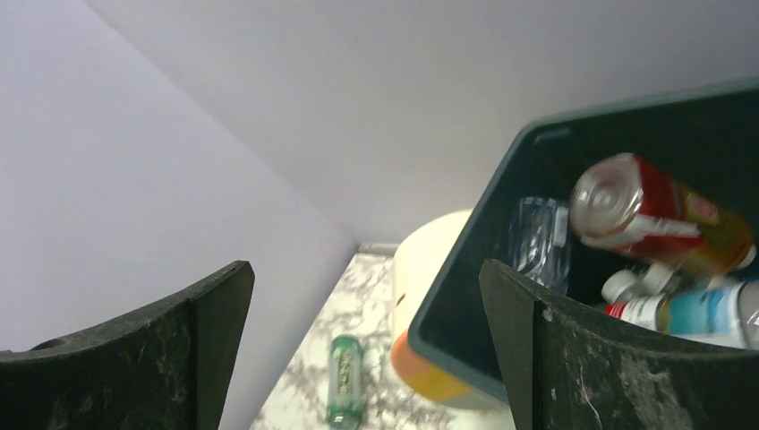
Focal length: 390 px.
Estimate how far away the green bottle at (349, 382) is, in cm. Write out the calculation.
True span ≈ 6.8 cm
Edges: (328, 382), (362, 382)
Span in the image = 362 - 328 = 34 px
Depth = focal length · true span / span in the image = 390 · 6.8 / 34 = 78.0 cm
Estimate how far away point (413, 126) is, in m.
0.604
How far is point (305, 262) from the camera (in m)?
1.075
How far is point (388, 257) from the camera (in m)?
1.014
